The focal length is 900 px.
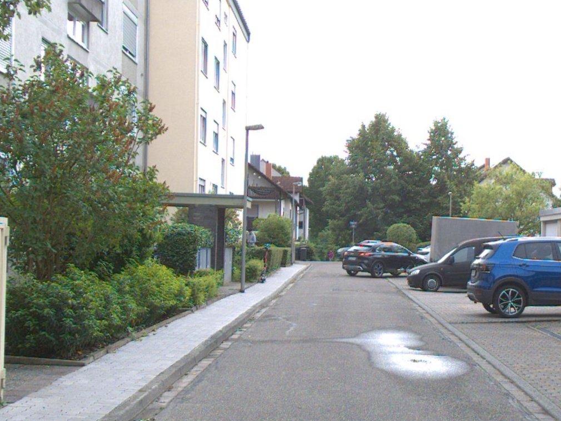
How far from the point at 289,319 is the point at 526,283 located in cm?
488

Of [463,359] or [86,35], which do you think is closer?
[463,359]

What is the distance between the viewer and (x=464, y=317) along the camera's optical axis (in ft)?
59.5

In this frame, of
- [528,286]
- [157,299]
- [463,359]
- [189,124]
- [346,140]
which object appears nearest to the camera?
[463,359]

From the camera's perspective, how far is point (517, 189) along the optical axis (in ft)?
179

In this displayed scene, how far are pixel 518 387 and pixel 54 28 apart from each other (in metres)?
18.8

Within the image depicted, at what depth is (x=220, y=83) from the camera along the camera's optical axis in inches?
1703

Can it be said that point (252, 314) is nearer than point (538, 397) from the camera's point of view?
No

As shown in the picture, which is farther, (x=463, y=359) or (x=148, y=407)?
(x=463, y=359)

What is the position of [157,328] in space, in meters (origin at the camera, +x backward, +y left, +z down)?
(-13.98, 1.89, 1.73)

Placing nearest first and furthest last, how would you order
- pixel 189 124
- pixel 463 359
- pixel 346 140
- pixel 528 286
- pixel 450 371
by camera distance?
pixel 450 371, pixel 463 359, pixel 528 286, pixel 189 124, pixel 346 140

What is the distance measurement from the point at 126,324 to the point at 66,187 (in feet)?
6.46

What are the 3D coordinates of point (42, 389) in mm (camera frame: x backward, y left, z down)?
(-8787, 2274, 1634)

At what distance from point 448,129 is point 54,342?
211 feet

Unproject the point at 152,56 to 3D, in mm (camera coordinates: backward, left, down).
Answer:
(-36154, 4983, -5772)

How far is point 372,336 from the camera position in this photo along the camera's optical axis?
14744 millimetres

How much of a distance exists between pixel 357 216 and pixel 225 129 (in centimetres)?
2645

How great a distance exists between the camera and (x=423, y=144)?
72960 mm

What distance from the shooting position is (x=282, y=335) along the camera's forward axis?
14950mm

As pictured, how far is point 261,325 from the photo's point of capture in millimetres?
16626

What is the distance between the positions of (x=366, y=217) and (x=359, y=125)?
725 centimetres

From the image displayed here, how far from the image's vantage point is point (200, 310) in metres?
18.2

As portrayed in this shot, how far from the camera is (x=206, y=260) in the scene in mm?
24738
